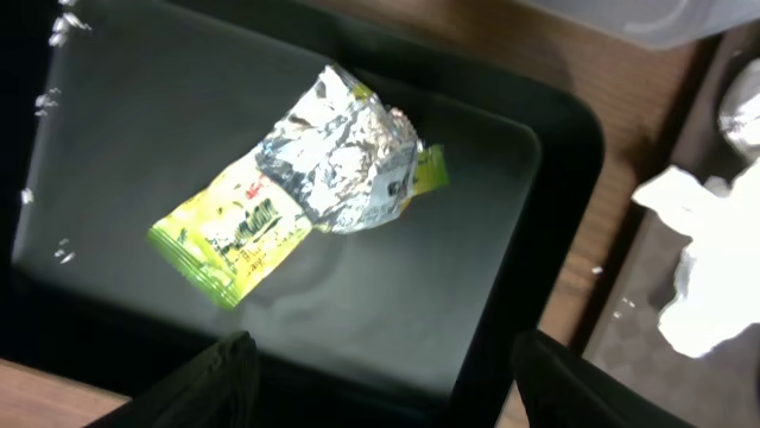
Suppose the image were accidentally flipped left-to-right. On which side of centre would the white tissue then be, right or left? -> Left.
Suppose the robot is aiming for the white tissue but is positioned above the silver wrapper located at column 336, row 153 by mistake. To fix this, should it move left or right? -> Right.
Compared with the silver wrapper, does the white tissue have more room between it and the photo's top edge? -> Yes.
